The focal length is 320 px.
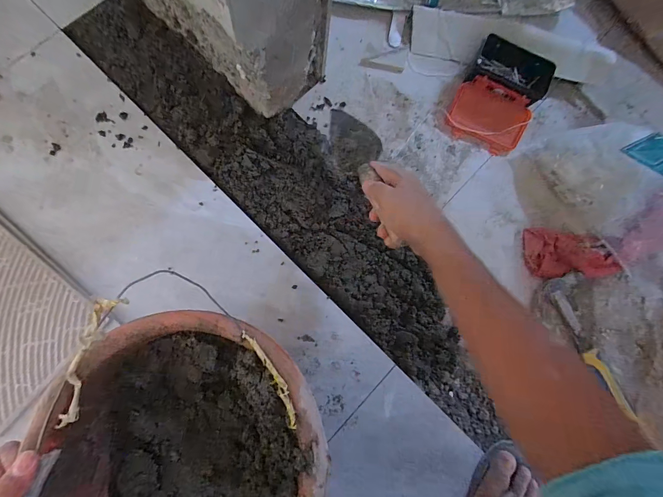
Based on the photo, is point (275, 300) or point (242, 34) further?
point (275, 300)

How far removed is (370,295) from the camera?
1.735ft

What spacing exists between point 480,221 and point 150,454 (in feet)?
1.96

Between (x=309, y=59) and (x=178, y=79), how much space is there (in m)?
0.23

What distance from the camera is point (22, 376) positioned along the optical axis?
44.6 centimetres

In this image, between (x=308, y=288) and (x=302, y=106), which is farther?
(x=302, y=106)

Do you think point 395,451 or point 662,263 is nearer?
point 395,451

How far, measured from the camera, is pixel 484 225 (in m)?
0.58

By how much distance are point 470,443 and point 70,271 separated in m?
0.67

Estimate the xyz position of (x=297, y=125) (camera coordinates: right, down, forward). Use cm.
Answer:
(-6.1, -21.6, 56.0)

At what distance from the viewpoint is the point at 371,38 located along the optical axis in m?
0.61

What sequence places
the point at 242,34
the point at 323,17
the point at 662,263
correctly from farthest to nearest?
1. the point at 662,263
2. the point at 323,17
3. the point at 242,34

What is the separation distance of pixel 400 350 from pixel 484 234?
0.859 feet

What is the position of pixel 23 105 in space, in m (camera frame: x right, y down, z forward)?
(-0.498, -0.231, 0.512)

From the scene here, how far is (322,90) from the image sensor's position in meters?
0.59

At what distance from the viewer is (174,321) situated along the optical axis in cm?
31.2

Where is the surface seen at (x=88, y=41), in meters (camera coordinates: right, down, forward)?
(-0.417, -0.355, 0.546)

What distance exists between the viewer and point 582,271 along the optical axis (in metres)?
0.56

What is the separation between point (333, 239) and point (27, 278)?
457mm

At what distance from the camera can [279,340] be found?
503mm

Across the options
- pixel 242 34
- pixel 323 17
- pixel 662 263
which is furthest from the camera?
pixel 662 263

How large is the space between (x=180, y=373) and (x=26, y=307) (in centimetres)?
29.3

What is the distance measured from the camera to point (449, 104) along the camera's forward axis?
601 mm
